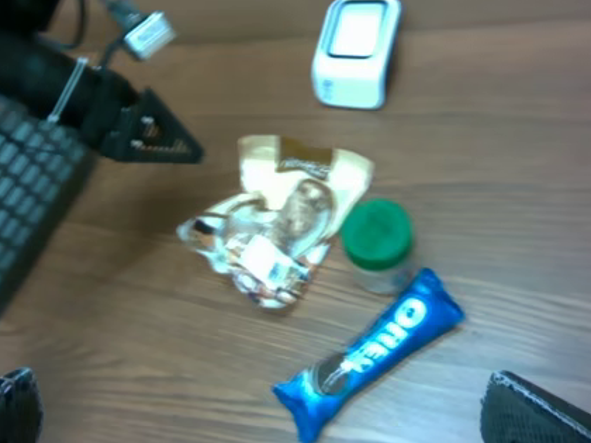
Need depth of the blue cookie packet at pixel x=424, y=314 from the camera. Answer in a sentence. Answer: The blue cookie packet appears at a camera distance of 41.2cm.
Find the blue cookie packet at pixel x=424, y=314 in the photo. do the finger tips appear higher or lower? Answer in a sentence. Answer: In the photo, the finger tips appear lower than the blue cookie packet at pixel x=424, y=314.
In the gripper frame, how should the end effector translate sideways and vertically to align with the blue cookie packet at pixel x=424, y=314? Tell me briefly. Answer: Go 14.7cm to the right and 17.2cm down.
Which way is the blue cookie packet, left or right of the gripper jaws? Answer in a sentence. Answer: From the hand's current position, the blue cookie packet is to the right.
